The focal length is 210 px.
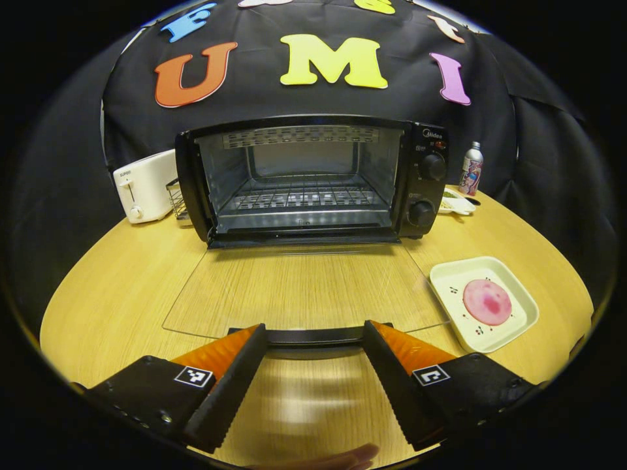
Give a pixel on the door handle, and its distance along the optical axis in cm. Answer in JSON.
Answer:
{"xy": [311, 337], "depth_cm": 14.6}

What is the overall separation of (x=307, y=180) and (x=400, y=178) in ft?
0.74

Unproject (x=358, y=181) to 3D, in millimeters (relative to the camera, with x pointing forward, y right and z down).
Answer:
(384, 86, -116)

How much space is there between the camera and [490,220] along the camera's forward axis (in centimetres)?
34.0

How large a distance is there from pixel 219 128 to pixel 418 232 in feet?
0.94

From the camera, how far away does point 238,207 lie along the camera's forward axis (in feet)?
0.97

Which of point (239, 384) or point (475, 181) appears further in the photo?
point (475, 181)

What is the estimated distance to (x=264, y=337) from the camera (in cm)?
13.6

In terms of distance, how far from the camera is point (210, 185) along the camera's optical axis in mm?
242

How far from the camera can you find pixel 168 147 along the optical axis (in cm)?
50.4

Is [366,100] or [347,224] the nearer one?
[347,224]

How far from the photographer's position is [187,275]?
0.23 meters

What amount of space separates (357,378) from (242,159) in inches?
16.47

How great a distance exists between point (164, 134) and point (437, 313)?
0.83m

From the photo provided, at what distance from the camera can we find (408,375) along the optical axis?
2.59 inches

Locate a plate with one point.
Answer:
(520, 326)

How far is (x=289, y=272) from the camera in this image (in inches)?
9.54

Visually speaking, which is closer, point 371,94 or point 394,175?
point 394,175

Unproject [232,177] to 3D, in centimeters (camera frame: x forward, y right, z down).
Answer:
(32.0, -13.6, -11.1)
